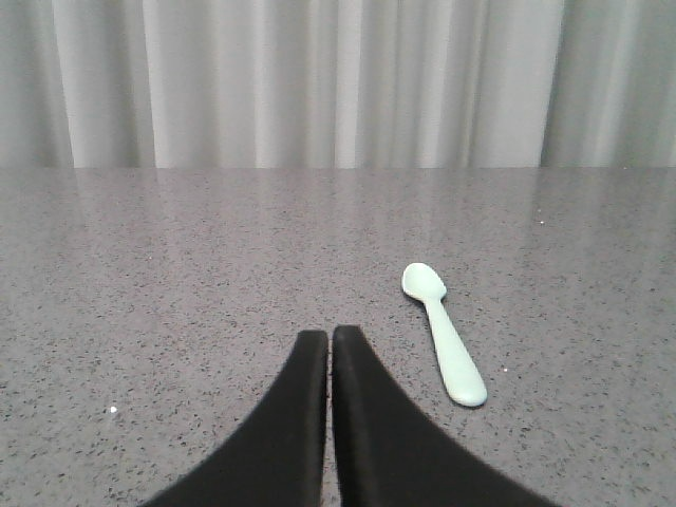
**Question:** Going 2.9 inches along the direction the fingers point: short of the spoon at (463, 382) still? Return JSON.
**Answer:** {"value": true}

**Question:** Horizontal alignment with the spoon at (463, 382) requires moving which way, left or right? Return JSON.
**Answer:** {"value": "right"}

